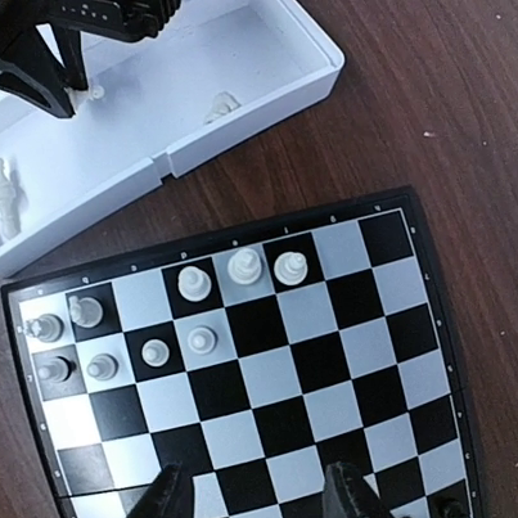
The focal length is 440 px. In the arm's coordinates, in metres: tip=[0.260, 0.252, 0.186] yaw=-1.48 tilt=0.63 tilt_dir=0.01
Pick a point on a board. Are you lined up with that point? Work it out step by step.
Board: at (336, 366)
Where the gripper would land if it went straight down: (243, 403)
Gap right in the image ~ 0.056 m
Gap up in the image ~ 0.021 m
Image right, in the arm's axes = (cos(yaw), sin(yaw)) = (cos(-1.48), sin(-1.48)) = (0.091, -0.996)
Image up, in the arm's axes = (-sin(yaw), cos(yaw)) = (0.996, 0.091)
Move = gap right * image right + gap up * image up = 0.056 * (0.091, -0.996) + 0.021 * (0.996, 0.091) = (0.026, -0.054) m
Goal = tip + move = (0.260, 0.252) + (0.026, -0.054) = (0.286, 0.198) m
Length of the move = sqrt(0.026**2 + (-0.054)**2) = 0.060 m
Lined up (within 0.02 m)? 0.060 >= 0.02, so no
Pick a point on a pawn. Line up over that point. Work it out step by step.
Pawn: at (192, 282)
Where the gripper would land if it went straight down: (243, 403)
Gap right in the image ~ -0.030 m
Gap up in the image ~ 0.071 m
Image right, in the arm's axes = (cos(yaw), sin(yaw)) = (cos(-1.48), sin(-1.48)) = (0.091, -0.996)
Image up, in the arm's axes = (-sin(yaw), cos(yaw)) = (0.996, 0.091)
Move = gap right * image right + gap up * image up = -0.030 * (0.091, -0.996) + 0.071 * (0.996, 0.091) = (0.068, 0.036) m
Goal = tip + move = (0.260, 0.252) + (0.068, 0.036) = (0.328, 0.288) m
Length of the move = sqrt(0.068**2 + 0.036**2) = 0.077 m
Lined up before moving (within 0.02 m)? 0.077 >= 0.02, so no
